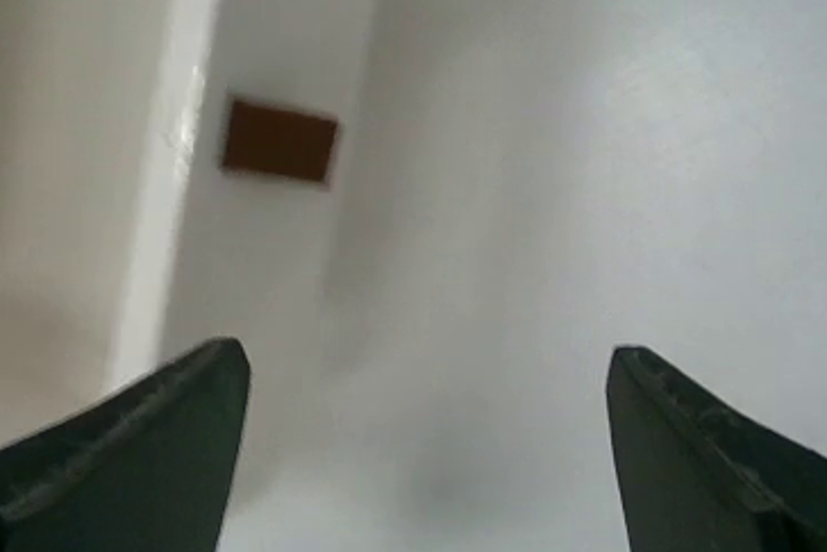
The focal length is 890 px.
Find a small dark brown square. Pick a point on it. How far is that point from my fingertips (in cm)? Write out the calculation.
Where the fingertips would meet: pixel (424, 363), depth ≈ 14.9 cm
Small dark brown square: pixel (271, 139), depth ≈ 23.4 cm
Ahead = object depth - fingertip depth = 23.4 - 14.9 = 8.5 cm
Right of the fingertips ≈ -4.3 cm
Down from the fingertips ≈ -4.9 cm
Total distance = sqrt(ahead^2 + right^2 + down^2) = sqrt(8.5^2 + (-4.3)^2 + (-4.9)^2) = 10.7 cm
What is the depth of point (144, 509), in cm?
10.3
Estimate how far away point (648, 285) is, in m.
0.32
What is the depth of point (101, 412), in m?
0.11
